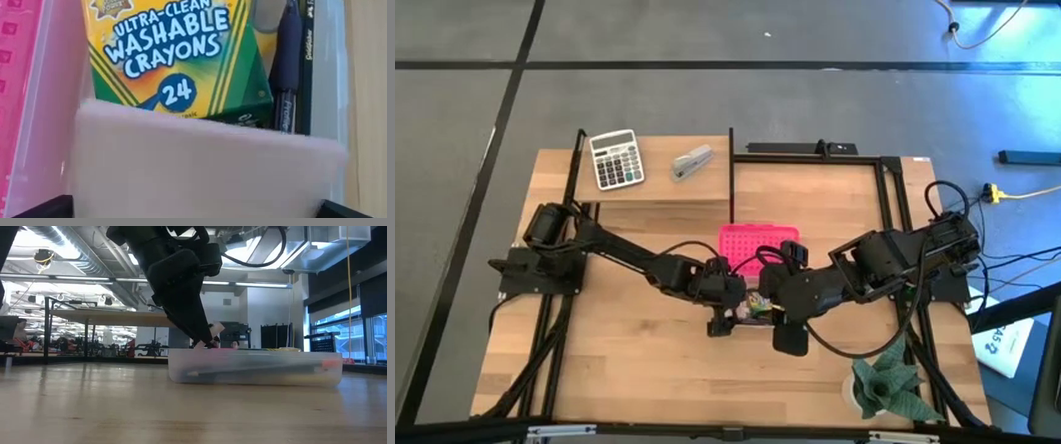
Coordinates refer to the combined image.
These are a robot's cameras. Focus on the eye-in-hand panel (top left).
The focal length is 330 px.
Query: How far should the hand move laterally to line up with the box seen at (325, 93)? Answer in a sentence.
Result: The lateral move that lines the hand up with the box seen at (325, 93) is 63 mm to the right.
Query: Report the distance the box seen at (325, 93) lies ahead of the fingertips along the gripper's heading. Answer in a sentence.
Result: Looking down the gripper's axis, the fingertips are behind the box seen at (325, 93) by 51 mm.
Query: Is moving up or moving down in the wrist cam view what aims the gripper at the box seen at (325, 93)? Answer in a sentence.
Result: In the gripper's camera frame, the direction toward the box seen at (325, 93) is up.
